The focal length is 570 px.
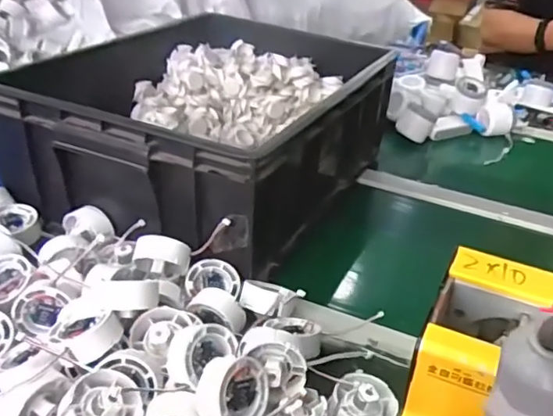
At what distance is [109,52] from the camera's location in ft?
2.699

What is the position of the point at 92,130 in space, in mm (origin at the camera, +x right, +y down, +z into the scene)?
(-181, -76, 584)

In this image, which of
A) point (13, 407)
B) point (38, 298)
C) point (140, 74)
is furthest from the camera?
point (140, 74)

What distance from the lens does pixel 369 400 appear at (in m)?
0.451

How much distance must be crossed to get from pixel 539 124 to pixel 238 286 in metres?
0.813

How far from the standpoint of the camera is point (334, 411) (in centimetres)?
45.4

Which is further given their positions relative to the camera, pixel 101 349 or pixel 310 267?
pixel 310 267

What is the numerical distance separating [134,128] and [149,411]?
0.860 feet

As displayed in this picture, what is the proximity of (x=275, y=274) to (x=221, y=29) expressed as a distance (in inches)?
18.68

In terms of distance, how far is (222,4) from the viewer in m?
1.002

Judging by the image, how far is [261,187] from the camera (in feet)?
1.767

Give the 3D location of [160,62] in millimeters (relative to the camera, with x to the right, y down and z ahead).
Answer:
(-176, -222, 897)

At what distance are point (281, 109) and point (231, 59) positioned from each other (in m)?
0.107

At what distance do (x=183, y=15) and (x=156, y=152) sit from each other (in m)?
0.475

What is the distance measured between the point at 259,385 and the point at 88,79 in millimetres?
538

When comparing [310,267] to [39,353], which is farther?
[310,267]

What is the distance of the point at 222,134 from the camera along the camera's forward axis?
78.4 cm

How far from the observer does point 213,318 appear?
0.521m

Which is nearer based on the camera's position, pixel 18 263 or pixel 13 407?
pixel 13 407

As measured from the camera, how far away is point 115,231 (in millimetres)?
635

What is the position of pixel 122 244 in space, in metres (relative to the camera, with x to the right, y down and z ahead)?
(-0.164, 0.039, 0.619)

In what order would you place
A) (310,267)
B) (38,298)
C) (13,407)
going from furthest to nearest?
(310,267) → (38,298) → (13,407)

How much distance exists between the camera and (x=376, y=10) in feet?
3.767
